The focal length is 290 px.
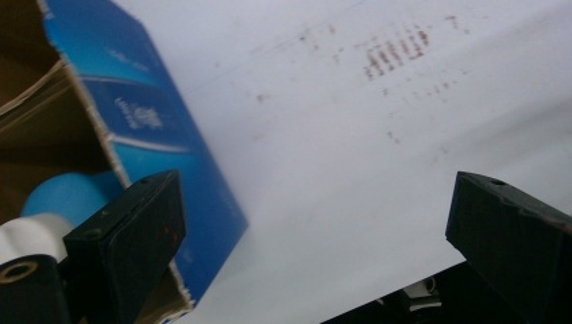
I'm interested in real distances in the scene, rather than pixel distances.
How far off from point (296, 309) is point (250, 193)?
14.3 centimetres

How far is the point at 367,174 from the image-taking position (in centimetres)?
31.9

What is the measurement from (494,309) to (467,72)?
0.385m

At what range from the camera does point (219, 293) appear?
332 mm

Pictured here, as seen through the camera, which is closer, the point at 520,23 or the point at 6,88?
the point at 6,88

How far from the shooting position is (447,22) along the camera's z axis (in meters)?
0.304

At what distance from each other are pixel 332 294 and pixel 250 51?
283 mm

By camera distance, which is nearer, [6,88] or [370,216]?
[6,88]

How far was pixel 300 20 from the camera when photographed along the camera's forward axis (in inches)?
12.08

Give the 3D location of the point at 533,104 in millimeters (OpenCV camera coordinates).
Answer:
(269, -63, 316)

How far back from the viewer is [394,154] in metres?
0.318

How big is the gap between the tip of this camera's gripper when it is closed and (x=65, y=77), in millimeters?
165

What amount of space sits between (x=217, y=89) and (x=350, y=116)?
0.472 ft

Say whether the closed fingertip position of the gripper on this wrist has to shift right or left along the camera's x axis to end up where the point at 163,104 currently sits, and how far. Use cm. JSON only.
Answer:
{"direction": "left", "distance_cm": 11.6}

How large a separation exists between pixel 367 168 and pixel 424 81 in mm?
109

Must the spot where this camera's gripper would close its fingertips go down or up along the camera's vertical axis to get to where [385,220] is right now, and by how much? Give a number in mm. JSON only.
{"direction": "down", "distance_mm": 57}

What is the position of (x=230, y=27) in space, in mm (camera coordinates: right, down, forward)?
(-60, -144, 310)

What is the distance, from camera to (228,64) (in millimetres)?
311

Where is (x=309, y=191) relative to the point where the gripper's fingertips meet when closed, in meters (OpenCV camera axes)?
(0.016, 0.023, 0.207)

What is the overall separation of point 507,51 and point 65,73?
39.5 centimetres

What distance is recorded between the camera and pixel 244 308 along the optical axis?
0.332 meters

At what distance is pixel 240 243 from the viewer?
0.328 m

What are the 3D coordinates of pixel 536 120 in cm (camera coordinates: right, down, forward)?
(27.3, -4.6, 31.8)

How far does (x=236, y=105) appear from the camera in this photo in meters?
0.311

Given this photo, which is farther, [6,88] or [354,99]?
[354,99]
